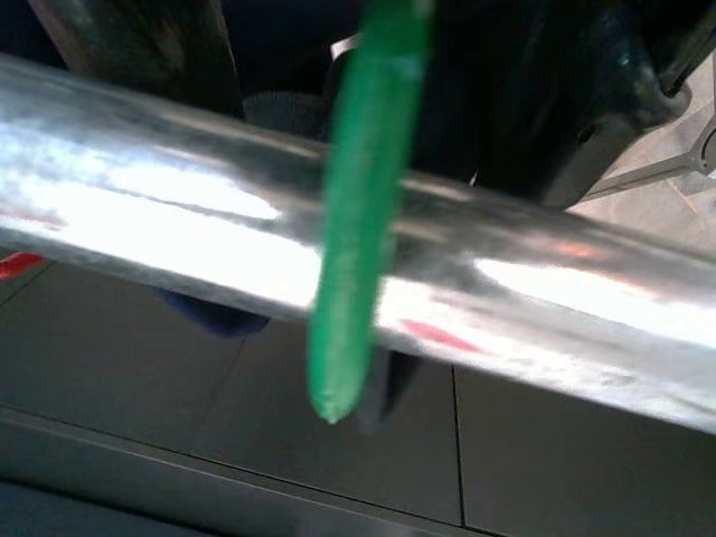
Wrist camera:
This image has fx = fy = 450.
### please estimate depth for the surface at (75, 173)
Somewhere near 6.8 centimetres.

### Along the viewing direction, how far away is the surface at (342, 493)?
Looks like 54.0 centimetres.

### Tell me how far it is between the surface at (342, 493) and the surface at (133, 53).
Around 55.9 centimetres.

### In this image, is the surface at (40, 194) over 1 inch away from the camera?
Yep.

